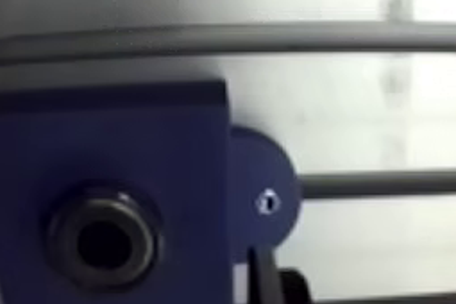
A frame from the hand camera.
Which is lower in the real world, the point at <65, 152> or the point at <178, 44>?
the point at <178, 44>

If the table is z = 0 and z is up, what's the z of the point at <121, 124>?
24 mm

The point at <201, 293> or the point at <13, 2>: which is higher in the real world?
the point at <201, 293>

